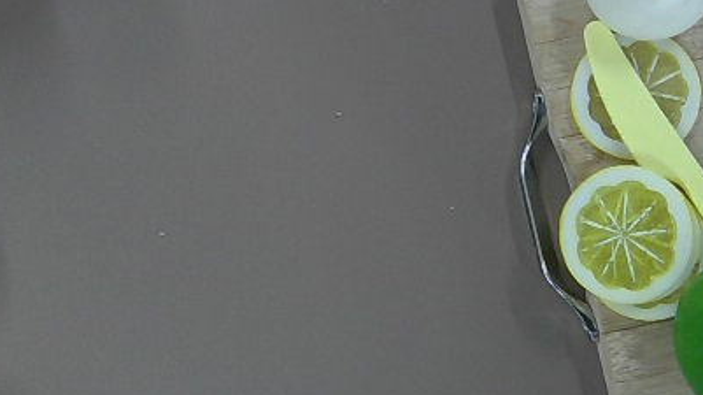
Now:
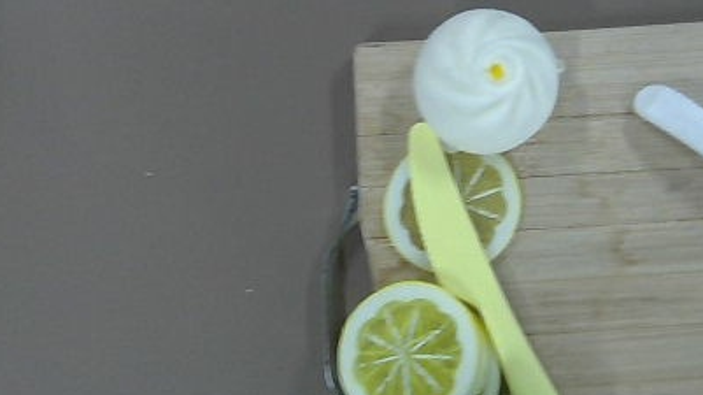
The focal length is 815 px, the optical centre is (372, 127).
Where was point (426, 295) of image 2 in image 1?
[633, 177]
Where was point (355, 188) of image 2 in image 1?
[539, 95]
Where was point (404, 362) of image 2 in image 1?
[623, 241]
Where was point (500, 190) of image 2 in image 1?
[679, 73]
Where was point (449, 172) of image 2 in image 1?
[629, 63]
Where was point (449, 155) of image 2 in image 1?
[625, 48]
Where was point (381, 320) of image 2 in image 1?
[594, 205]
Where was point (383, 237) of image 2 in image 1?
[575, 135]
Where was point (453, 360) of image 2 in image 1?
[669, 233]
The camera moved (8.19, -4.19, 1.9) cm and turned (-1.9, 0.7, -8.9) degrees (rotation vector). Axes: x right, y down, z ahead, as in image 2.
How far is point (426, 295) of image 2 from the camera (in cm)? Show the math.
In image 1: (633, 177)
Lens distortion: small
Without the rotation = (633, 177) rotated by (1.9, -0.7, 8.9) degrees = (613, 189)
Shift in x = 613 - 426 = 187 px
Pixels from centre = 613 - 372 = 241 px
Depth = (focal length × move right - pixels from centre × move ahead) / shift = (815 × 8.19 - 241 × 1.9) / 187 = (6674.85 - 457.9) / 187 = 6216.95 / 187 = 33.2 cm
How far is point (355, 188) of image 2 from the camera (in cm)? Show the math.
In image 1: (539, 95)
Lens distortion: small
Without the rotation = (539, 95) rotated by (1.9, -0.7, 8.9) degrees = (534, 94)
Shift in x = 534 - 355 = 179 px
Pixels from centre = 534 - 372 = 162 px
Depth = (focal length × move right - pixels from centre × move ahead) / shift = (815 × 8.19 - 162 × 1.9) / 179 = (6674.85 - 307.8) / 179 = 6367.05 / 179 = 35.6 cm
